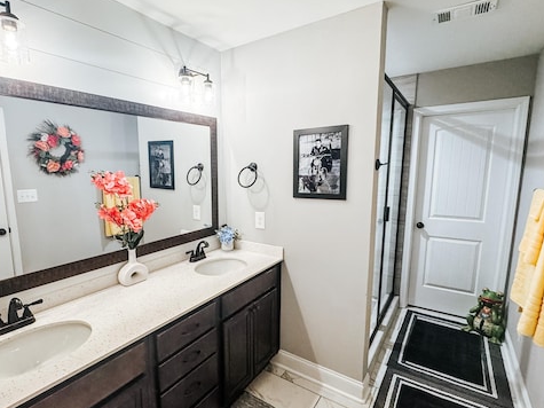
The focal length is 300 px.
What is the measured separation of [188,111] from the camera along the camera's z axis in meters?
2.11

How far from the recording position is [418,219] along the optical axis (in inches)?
134

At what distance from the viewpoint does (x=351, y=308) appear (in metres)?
2.06

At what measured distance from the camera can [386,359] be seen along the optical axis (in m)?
2.56

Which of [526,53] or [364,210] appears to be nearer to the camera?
[364,210]

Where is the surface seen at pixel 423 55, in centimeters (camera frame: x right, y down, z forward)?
(122, -122, 269)

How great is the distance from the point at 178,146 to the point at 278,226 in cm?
94

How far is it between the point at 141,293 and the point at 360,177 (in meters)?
1.48

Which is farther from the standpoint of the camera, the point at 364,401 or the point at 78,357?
the point at 364,401

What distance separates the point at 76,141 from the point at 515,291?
106 inches

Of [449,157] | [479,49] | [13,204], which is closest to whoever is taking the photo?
[13,204]

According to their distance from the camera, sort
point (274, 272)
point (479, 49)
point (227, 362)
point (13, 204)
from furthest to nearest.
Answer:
point (479, 49) > point (274, 272) > point (227, 362) > point (13, 204)

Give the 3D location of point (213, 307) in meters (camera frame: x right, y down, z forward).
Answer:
(-0.33, 0.58, 1.61)

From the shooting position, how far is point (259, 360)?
6.87ft

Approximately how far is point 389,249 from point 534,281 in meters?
1.58

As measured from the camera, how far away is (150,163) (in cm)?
187

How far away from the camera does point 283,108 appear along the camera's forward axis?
2144mm

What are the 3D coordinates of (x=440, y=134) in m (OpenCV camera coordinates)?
(1.65, -0.69, 3.25)

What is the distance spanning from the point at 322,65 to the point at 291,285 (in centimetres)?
153

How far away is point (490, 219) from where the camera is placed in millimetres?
3129

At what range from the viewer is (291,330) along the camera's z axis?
2315mm

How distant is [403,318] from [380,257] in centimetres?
92
